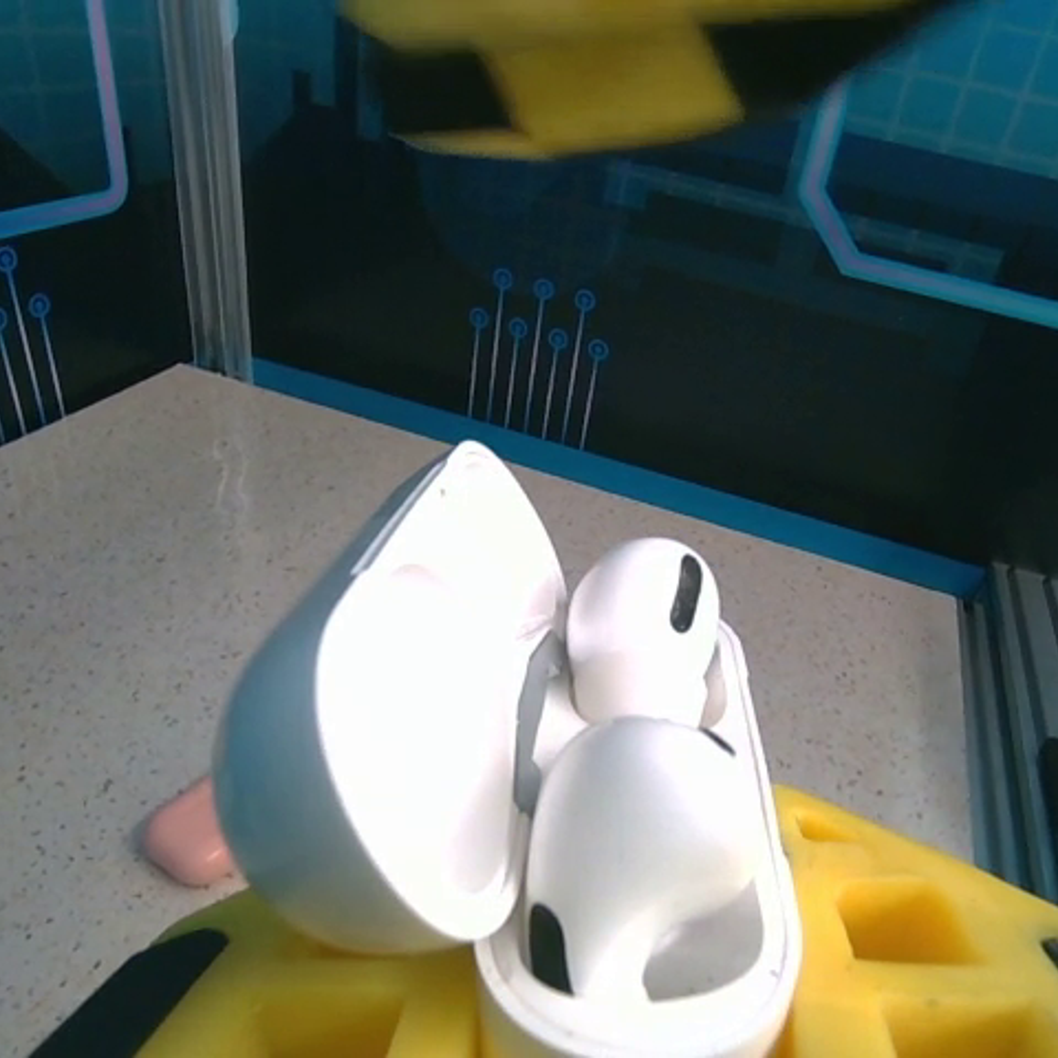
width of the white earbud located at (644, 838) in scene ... 1.4 centimeters
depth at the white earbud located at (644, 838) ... 5.2 centimeters
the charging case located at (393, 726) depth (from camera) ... 5.0 centimeters
